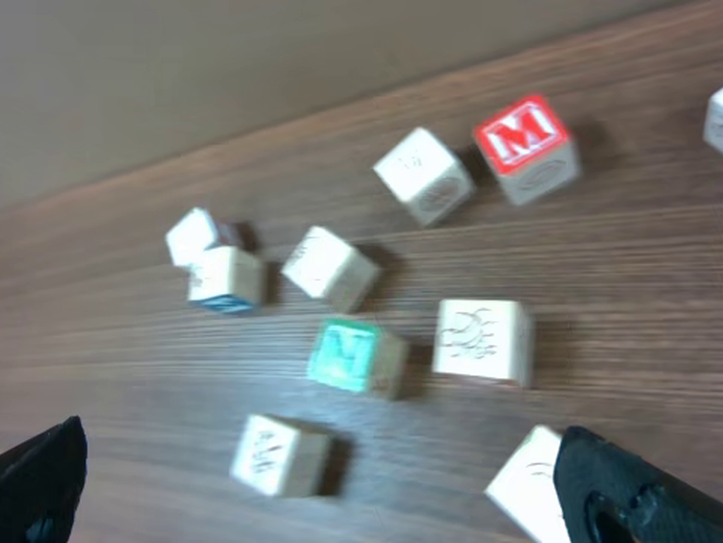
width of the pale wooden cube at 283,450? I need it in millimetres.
My estimate is 42 mm.
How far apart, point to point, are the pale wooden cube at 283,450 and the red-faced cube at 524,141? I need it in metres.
About 0.174 m, straight-line.
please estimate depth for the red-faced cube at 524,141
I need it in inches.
8.3 in.
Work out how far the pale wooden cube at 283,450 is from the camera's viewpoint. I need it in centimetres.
I'd estimate 22.4 cm.
